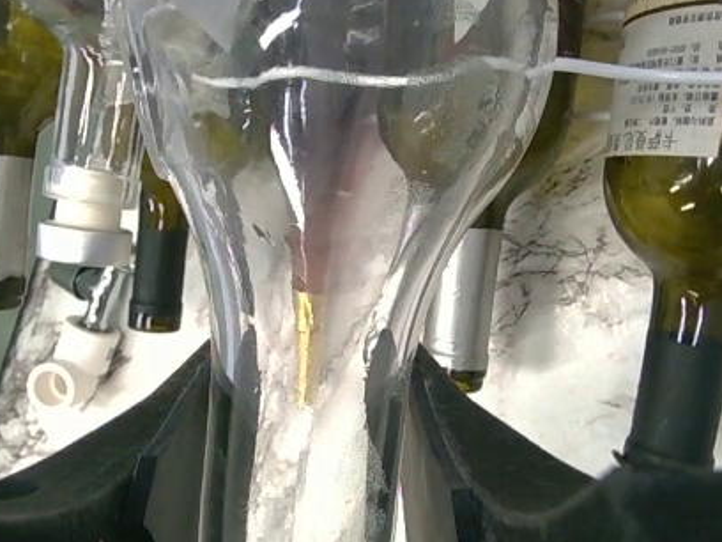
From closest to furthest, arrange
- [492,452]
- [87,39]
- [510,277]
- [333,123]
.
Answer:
[492,452] < [333,123] < [87,39] < [510,277]

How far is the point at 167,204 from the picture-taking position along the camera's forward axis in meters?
0.374

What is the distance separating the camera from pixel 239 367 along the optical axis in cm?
11.1

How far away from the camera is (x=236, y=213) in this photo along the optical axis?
10.9 cm

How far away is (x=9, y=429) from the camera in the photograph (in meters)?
0.565

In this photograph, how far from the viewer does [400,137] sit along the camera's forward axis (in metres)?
0.110

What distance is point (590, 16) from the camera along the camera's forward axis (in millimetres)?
302

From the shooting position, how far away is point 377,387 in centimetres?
11.2

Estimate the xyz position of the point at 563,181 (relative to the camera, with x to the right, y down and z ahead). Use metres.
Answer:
(0.091, -0.040, 0.314)

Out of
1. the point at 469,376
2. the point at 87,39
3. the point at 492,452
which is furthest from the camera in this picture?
the point at 469,376

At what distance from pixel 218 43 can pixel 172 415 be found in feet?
0.189

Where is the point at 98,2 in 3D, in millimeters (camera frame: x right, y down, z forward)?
(-87, -88, 225)

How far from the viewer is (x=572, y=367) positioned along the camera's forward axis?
1.026 ft

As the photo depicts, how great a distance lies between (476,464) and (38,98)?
10.88 inches

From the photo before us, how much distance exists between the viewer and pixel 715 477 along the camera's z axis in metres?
0.035

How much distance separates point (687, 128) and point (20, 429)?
1.769ft

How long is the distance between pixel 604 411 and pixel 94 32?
0.832 feet

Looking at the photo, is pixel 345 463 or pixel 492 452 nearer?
pixel 492 452

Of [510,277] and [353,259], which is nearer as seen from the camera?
[353,259]

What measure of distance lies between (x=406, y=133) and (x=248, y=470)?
0.059 metres

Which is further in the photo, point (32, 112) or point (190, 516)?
point (32, 112)

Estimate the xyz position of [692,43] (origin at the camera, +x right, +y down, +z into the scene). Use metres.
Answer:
(0.100, -0.069, 0.209)
